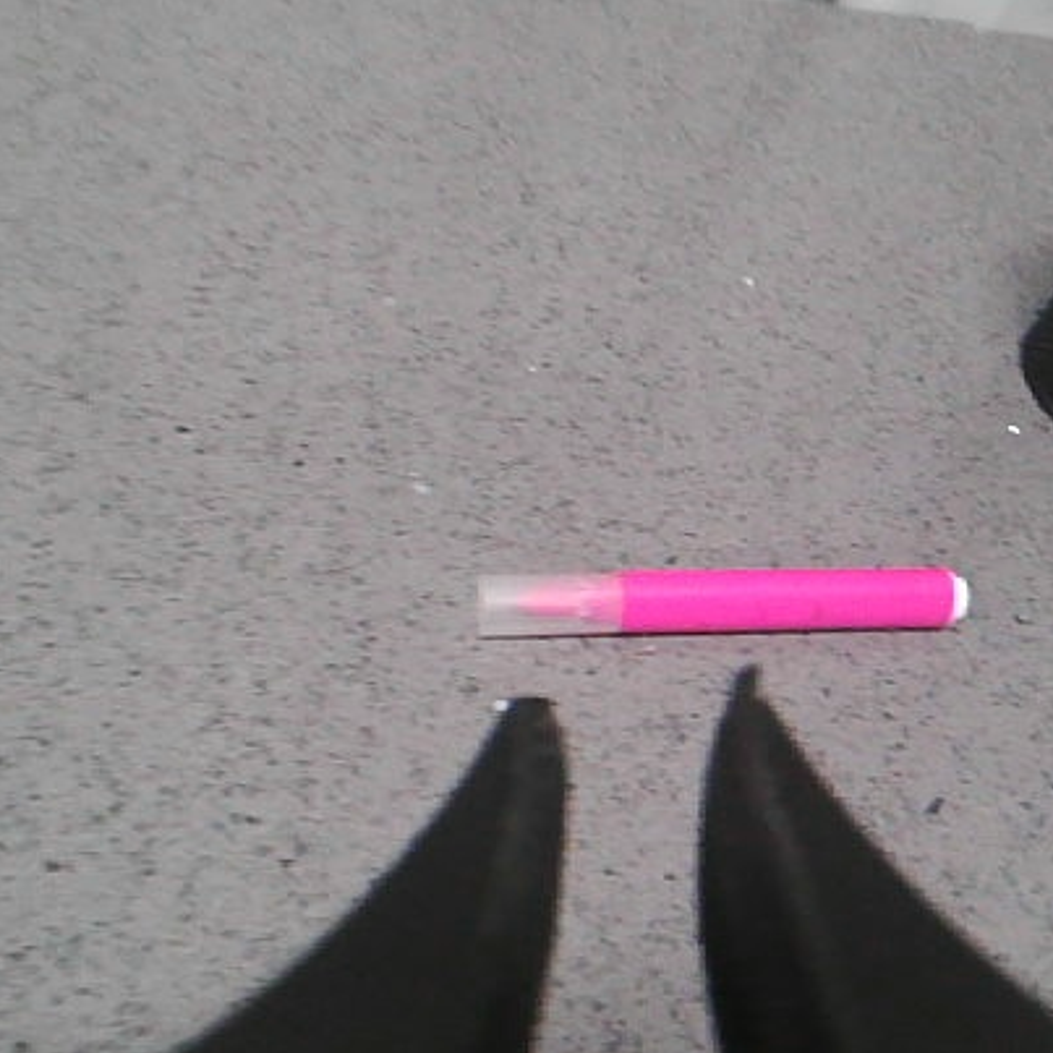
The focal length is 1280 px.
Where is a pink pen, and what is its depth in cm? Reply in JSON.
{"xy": [795, 599], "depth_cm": 33.1}
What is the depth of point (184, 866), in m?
0.263
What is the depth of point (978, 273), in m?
0.469
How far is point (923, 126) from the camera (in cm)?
53.4
